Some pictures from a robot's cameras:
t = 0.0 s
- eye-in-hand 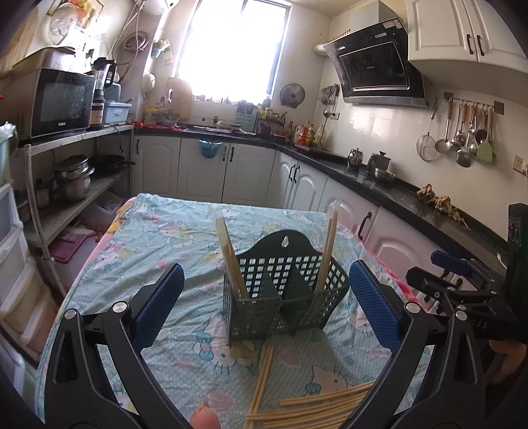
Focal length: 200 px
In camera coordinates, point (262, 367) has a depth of 22 cm.
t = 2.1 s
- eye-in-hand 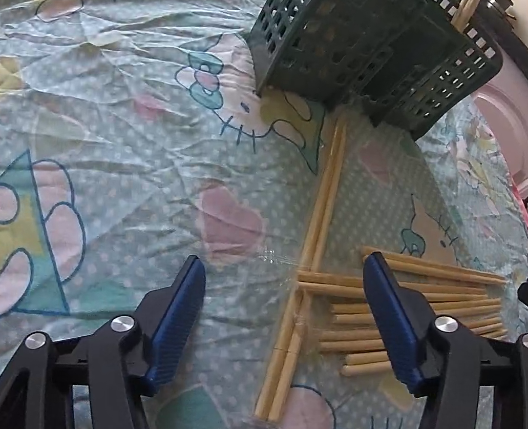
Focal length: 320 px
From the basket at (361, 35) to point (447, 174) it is 17 cm.
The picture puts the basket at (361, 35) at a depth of 16 cm.
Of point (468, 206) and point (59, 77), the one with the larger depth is point (468, 206).
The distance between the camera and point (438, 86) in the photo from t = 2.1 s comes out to 21 cm.
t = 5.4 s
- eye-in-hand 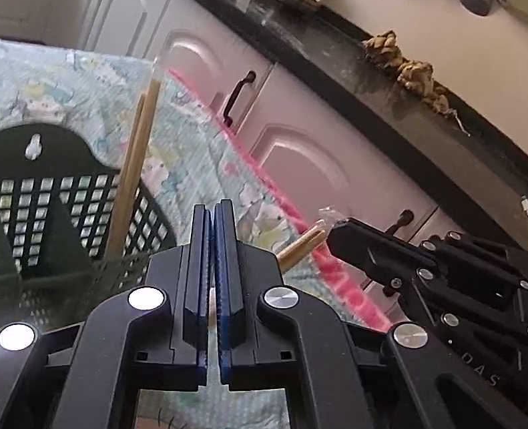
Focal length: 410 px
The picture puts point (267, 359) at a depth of 8 cm.
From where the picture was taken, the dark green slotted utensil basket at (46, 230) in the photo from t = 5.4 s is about 28 cm away.
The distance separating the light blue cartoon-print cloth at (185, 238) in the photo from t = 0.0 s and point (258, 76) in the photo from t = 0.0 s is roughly 214 cm.
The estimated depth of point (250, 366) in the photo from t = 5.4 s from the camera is 7 cm.
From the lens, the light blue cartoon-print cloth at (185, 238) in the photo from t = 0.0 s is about 48 cm away.
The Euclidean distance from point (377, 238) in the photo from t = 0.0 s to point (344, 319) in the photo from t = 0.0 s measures 45 cm.
